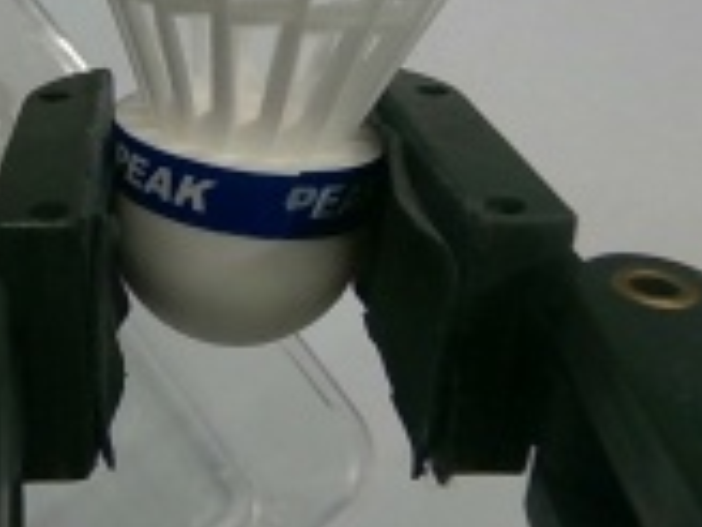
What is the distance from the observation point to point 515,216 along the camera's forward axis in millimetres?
84

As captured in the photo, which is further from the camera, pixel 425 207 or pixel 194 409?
pixel 194 409

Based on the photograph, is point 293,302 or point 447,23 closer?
point 293,302

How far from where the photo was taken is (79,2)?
0.813 feet

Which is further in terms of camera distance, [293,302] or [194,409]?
[194,409]

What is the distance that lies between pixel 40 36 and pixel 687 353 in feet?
0.69

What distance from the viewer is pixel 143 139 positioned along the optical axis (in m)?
0.09

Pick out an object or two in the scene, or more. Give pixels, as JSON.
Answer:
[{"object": "white shuttlecock", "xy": [250, 57]}]

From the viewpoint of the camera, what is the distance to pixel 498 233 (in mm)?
83

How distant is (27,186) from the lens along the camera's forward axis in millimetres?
82

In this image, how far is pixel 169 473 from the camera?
214 mm

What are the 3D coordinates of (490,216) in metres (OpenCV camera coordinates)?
(0.011, -0.004, 0.083)

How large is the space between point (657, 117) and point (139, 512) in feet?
0.63

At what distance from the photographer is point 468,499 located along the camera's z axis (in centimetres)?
23.6

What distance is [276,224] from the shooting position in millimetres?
93

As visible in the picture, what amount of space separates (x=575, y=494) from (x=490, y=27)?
0.23m

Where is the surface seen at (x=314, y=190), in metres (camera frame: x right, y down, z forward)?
(-0.004, -0.007, 0.092)

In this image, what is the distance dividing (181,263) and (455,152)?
30 millimetres
